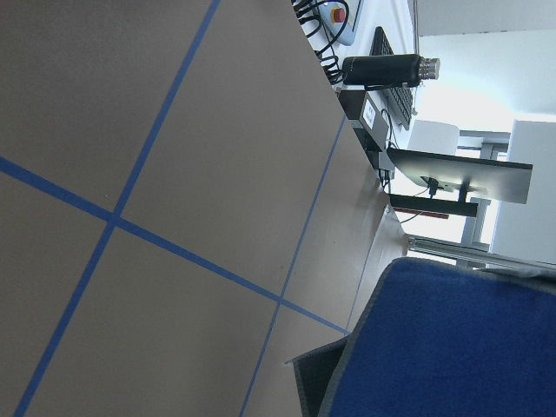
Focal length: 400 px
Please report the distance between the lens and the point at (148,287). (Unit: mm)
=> 458 mm
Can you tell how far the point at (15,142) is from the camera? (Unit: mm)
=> 317 mm
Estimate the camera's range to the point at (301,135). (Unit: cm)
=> 69.8 cm
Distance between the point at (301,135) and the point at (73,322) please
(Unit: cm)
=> 45.9 cm
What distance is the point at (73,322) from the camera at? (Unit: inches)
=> 15.2 in
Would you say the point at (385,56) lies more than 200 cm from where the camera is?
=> no
